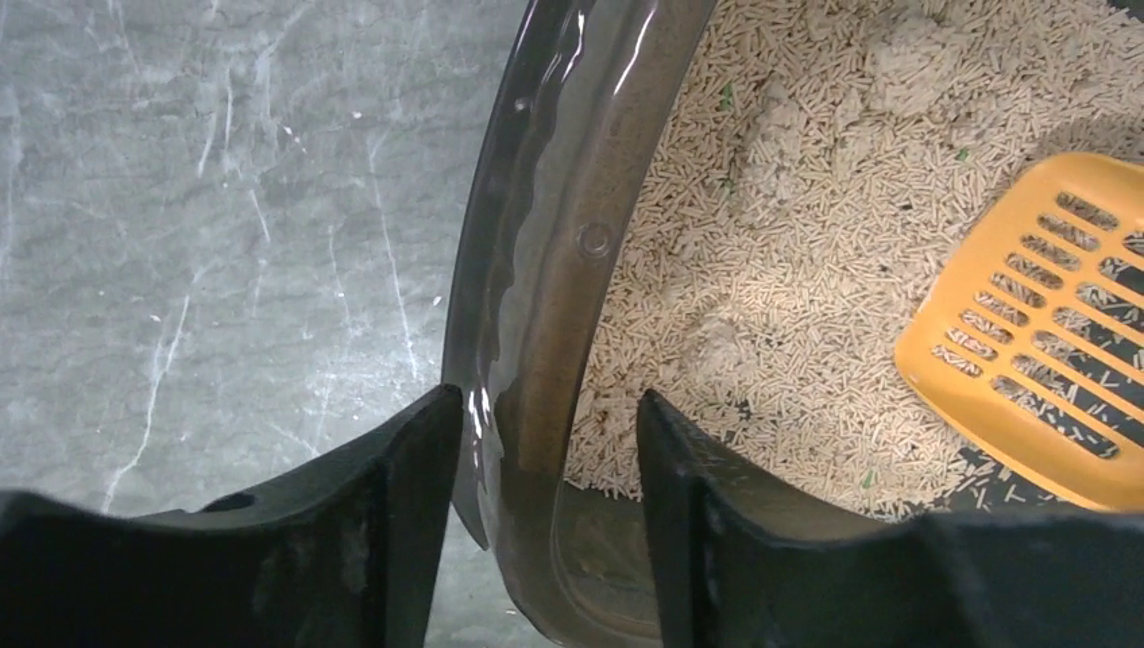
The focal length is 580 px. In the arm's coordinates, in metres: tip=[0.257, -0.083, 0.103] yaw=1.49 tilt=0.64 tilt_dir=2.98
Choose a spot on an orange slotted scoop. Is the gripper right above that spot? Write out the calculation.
Orange slotted scoop: pixel (1019, 354)
Spot straight below the gripper: (546, 395)
Gap right in the picture ≈ 0.193 m
Gap up in the picture ≈ -0.013 m (as if seen from straight overhead; perspective puts the point's pixel above the landing spot)
Picture right, in the arm's axes = (cos(yaw), sin(yaw)) = (cos(1.49), sin(1.49)) = (0.081, 0.997)
Picture up, in the arm's axes = (-sin(yaw), cos(yaw)) = (-0.997, 0.081)
Move = gap right × picture right + gap up × picture up = 0.193 × (0.081, 0.997) + (-0.013) × (-0.997, 0.081) = (0.029, 0.191) m
Target = tip + move = (0.257, -0.083) + (0.029, 0.191) = (0.286, 0.108) m
Length of the move = √(0.029² + 0.191²) = 0.193 m
Lined up (within 0.02 m)? 0.193 ≥ 0.02, so no
